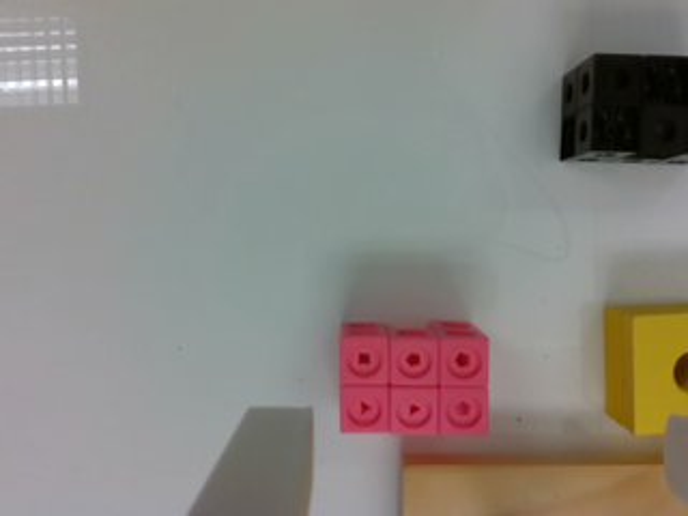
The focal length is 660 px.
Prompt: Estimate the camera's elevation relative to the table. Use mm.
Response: 296

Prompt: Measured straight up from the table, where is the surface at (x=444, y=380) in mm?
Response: 38

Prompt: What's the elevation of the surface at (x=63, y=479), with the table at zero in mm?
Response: 0

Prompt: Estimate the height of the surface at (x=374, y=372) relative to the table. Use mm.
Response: 36

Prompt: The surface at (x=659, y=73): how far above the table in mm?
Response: 36

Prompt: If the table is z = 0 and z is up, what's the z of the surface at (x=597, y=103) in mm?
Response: 36

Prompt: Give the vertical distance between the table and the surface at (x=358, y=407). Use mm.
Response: 36

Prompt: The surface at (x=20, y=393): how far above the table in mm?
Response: 0

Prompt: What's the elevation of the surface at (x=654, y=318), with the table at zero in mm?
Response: 29

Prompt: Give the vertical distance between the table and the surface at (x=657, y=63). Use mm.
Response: 36

